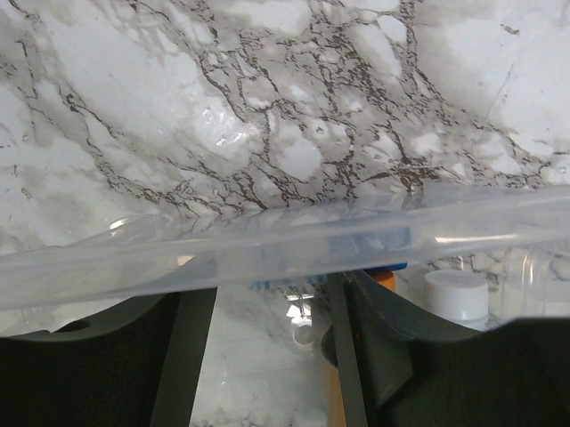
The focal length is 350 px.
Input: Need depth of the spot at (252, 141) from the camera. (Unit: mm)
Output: 182 mm
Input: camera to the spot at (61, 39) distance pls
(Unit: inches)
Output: 6.7 in
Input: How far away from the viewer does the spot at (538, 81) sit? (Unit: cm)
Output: 18.5 cm
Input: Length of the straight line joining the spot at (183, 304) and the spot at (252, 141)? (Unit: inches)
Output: 4.0 in
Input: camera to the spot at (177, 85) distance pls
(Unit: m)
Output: 0.176 m
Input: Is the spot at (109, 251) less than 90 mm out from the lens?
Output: no
